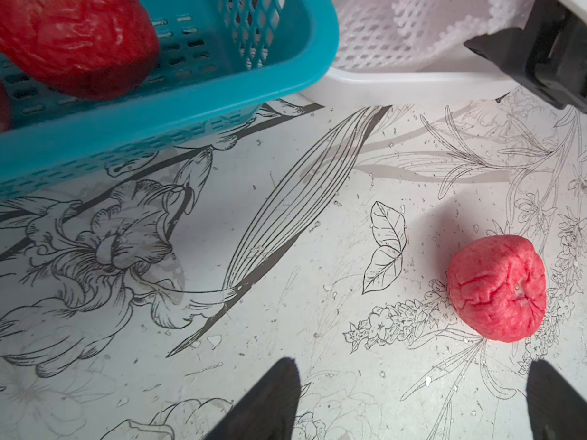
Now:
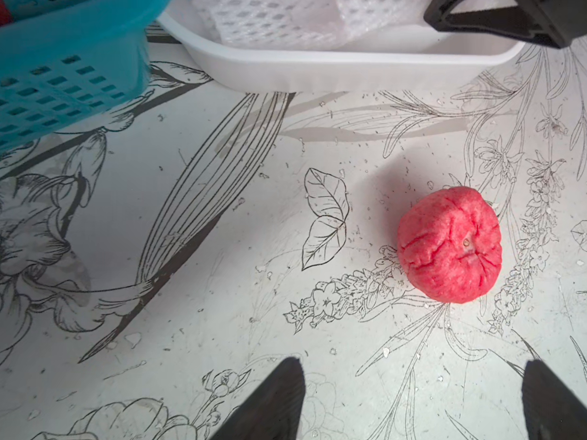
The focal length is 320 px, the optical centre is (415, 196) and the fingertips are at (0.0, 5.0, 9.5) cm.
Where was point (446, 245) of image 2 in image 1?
[504, 287]
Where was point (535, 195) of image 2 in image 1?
[565, 248]
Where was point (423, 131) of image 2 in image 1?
[473, 179]
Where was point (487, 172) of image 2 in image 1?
[525, 222]
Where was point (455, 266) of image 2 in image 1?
[510, 308]
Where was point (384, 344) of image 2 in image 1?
[427, 373]
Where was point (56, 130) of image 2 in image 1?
[176, 144]
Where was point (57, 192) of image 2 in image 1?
[168, 199]
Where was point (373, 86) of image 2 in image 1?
[434, 134]
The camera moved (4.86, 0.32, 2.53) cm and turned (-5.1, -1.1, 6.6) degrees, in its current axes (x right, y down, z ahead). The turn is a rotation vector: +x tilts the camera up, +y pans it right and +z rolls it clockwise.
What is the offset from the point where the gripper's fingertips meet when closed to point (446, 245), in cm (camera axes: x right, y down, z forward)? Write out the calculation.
Match in image 1: (504, 287)
Lens distortion: small
With the camera's turn undone = (504, 287) rotated by (5.1, 1.1, -6.6) degrees = (517, 246)
Disparity in x = 517 − 446 = 71 px
Pixels from centre = 517 − 415 = 102 px
Depth = (focal length × move right − pixels from centre × move ahead) / disparity = (320 × 4.86 − 102 × 2.53) / 71 = (1555.2 − 258.06) / 71 = 1297.14 / 71 = 18.3 cm
Right of the camera ≈ 1.7 cm
Down from the camera ≈ 2.6 cm
Offset = (right, down, depth) − fingertips = (1.7, 2.6, 18.3) − (0.0, 5.0, 9.5) = (1.7, -2.4, 8.8) cm
If I closed now, would that point be between the fingertips? no
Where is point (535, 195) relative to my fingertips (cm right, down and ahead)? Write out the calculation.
Match in image 1: (565, 248)
Lens distortion: small
With the camera's turn undone = (565, 248) rotated by (5.1, 1.1, -6.6) degrees = (575, 202)
Disparity in x = 575 − 535 = 40 px
Pixels from centre = 575 − 415 = 160 px
Depth = (focal length × move right − pixels from centre × move ahead) / disparity = (320 × 4.86 − 160 × 2.53) / 40 = (1555.2 − 404.8) / 40 = 1150.4 / 40 = 28.8 cm
Right of the camera = (x − centre x) × depth / focal length = (535 − 415) × 28.8 / 320 = 10.8 cm
Down from the camera = (y − centre y) × depth / focal length = (195 − 196) × 28.8 / 320 = -0.1 cm
Offset = (right, down, depth) − fingertips = (10.8, -0.1, 28.8) − (0.0, 5.0, 9.5) = (10.8, -5.1, 19.3) cm
If I closed now, would that point be between the fingertips? no
